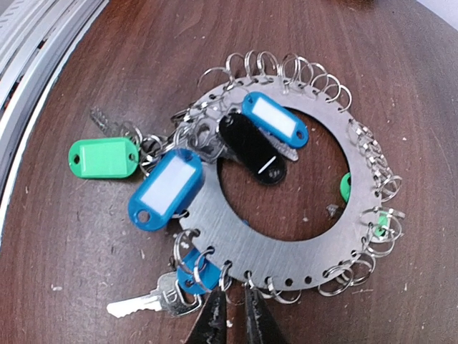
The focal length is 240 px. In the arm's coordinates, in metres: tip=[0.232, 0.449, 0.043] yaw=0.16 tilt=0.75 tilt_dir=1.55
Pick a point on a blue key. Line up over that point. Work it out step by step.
Blue key: pixel (210, 272)
Going straight down, the gripper lands at: (227, 290)
Gap right in the image ≈ -0.009 m
Gap up in the image ≈ 0.011 m
Image right, in the arm's axes = (cos(yaw), sin(yaw)) = (cos(0.16), sin(0.16)) = (0.987, 0.159)
Image up, in the arm's axes = (-sin(yaw), cos(yaw)) = (-0.159, 0.987)
Move = gap right × image right + gap up × image up = -0.009 × (0.987, 0.159) + 0.011 × (-0.159, 0.987) = (-0.011, 0.009) m
Goal = tip + move = (0.232, 0.449) + (-0.011, 0.009) = (0.221, 0.458) m
Length of the move = √((-0.011)² + 0.009²) = 0.014 m
Lined up before the move (within 0.02 m)? 0.014 < 0.02, so yes
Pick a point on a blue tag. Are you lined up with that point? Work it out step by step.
Blue tag: pixel (174, 183)
Going straight down, the gripper lands at: (227, 290)
Gap right in the image ≈ -0.029 m
Gap up in the image ≈ 0.054 m
Image right, in the arm's axes = (cos(yaw), sin(yaw)) = (cos(0.16), sin(0.16)) = (0.987, 0.159)
Image up, in the arm's axes = (-sin(yaw), cos(yaw)) = (-0.159, 0.987)
Move = gap right × image right + gap up × image up = -0.029 × (0.987, 0.159) + 0.054 × (-0.159, 0.987) = (-0.037, 0.049) m
Goal = tip + move = (0.232, 0.449) + (-0.037, 0.049) = (0.195, 0.498) m
Length of the move = √((-0.037)² + 0.049²) = 0.061 m
Lined up (within 0.02 m)? 0.061 ≥ 0.02, so no
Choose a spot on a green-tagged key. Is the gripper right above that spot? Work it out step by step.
Green-tagged key: pixel (111, 157)
Going straight down, the gripper lands at: (227, 290)
Gap right in the image ≈ -0.066 m
Gap up in the image ≈ 0.069 m
Image right, in the arm's axes = (cos(yaw), sin(yaw)) = (cos(0.16), sin(0.16)) = (0.987, 0.159)
Image up, in the arm's axes = (-sin(yaw), cos(yaw)) = (-0.159, 0.987)
Move = gap right × image right + gap up × image up = -0.066 × (0.987, 0.159) + 0.069 × (-0.159, 0.987) = (-0.076, 0.058) m
Goal = tip + move = (0.232, 0.449) + (-0.076, 0.058) = (0.156, 0.507) m
Length of the move = √((-0.076)² + 0.058²) = 0.096 m
Lined up (within 0.02 m)? 0.096 ≥ 0.02, so no
